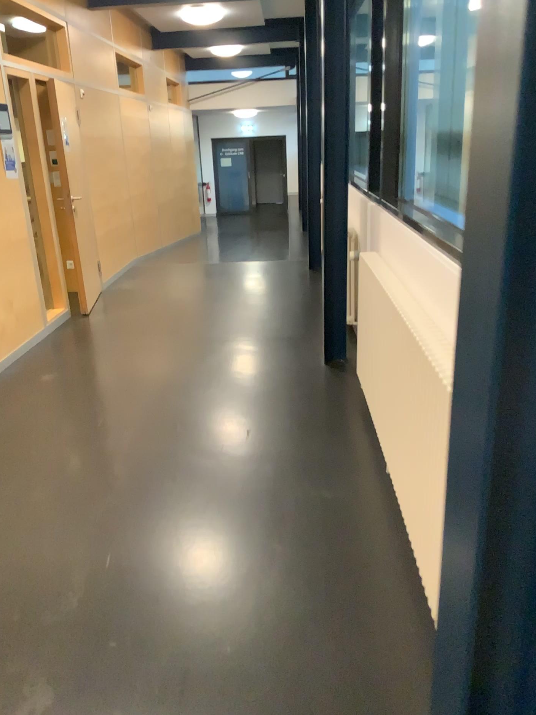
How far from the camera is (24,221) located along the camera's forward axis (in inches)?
180

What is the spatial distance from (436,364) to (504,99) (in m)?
1.33

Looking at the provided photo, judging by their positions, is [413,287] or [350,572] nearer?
[350,572]

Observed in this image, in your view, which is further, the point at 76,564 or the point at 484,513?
the point at 76,564

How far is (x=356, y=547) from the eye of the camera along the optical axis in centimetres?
229

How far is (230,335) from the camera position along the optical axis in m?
4.79

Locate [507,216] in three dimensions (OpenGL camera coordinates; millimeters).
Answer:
(270, 159, -679)

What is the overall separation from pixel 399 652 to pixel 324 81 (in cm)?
304

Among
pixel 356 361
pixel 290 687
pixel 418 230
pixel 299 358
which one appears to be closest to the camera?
pixel 290 687

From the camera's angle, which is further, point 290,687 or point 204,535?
point 204,535

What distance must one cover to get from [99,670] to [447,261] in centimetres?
170

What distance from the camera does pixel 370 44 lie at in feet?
12.3

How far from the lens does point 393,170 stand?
12.2 ft

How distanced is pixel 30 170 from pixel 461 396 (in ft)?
15.4

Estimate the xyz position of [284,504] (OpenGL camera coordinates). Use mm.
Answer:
(71, -626, -2581)

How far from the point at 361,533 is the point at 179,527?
0.73 m

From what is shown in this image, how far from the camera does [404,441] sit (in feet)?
7.26

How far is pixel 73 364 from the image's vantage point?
4344mm

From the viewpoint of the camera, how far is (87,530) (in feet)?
8.03

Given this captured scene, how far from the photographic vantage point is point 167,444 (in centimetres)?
314

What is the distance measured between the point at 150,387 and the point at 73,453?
88cm

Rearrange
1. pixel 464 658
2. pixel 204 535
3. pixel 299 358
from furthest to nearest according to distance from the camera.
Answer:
1. pixel 299 358
2. pixel 204 535
3. pixel 464 658

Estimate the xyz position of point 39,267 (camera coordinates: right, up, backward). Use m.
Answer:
(-1.84, 0.73, -4.87)
